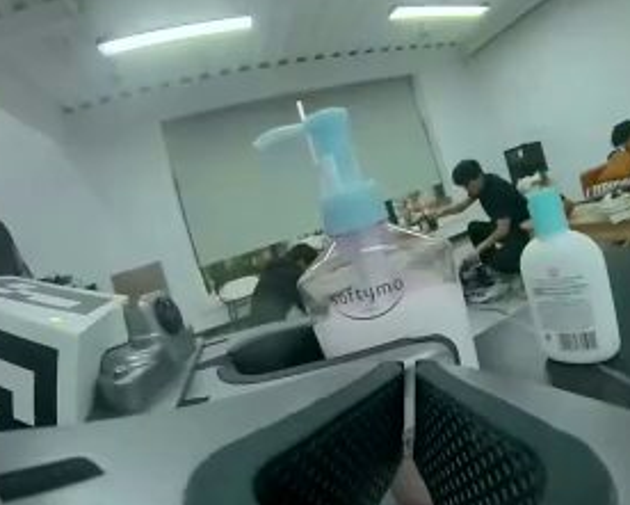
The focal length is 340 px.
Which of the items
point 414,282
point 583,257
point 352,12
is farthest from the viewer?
point 352,12

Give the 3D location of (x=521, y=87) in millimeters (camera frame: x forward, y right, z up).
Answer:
(3683, 2697, 2188)

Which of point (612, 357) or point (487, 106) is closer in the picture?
point (612, 357)

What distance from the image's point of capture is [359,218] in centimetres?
13.9

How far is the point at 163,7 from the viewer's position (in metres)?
2.293

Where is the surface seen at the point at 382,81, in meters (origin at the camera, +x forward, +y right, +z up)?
(4.408, 0.870, 2.410)

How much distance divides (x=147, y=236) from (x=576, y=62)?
5.394 m

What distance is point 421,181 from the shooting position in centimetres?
460.8

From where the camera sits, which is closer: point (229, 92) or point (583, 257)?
point (583, 257)

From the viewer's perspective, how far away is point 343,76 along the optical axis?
13.870 feet

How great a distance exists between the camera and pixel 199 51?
3.225 meters

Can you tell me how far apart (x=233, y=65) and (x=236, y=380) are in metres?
4.323

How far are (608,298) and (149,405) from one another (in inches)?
9.96

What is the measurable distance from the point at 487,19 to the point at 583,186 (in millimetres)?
2719

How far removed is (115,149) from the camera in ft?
12.686

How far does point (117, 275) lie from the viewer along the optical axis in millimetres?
3946

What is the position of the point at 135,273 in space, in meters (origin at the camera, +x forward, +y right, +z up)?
(3.986, -2.060, -0.269)

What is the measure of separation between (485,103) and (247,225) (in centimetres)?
388.4

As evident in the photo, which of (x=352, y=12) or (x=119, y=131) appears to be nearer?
(x=352, y=12)

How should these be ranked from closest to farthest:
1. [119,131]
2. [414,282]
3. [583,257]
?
[414,282]
[583,257]
[119,131]

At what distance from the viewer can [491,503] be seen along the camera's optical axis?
72 mm

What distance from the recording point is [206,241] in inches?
166.55

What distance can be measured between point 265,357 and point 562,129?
4.663m
